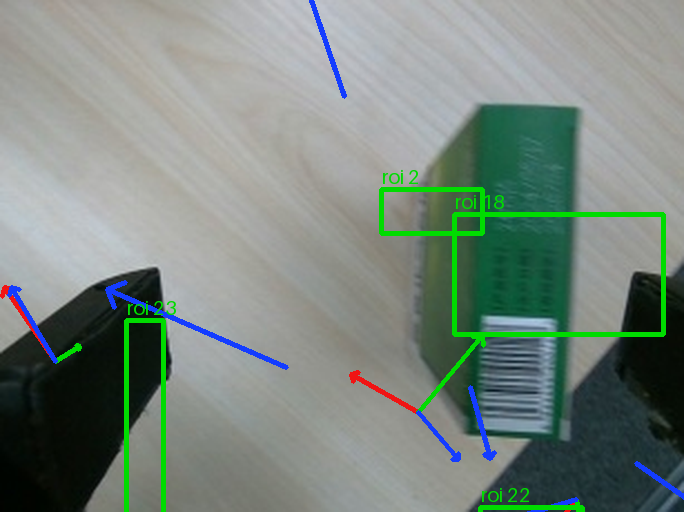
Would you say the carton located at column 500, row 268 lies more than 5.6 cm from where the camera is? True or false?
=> True.
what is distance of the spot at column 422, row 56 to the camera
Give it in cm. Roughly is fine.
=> Depth: 27 cm.
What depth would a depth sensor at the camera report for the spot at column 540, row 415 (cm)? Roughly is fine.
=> Close to 13 cm.
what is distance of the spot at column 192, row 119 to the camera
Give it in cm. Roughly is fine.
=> It's roughly 27 cm from the lens.
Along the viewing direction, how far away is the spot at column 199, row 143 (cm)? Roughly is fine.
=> Looks like 27 cm.
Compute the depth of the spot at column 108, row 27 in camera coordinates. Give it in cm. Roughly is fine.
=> Maybe 27 cm.
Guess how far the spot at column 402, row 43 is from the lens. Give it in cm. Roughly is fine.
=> Somewhere near 27 cm.
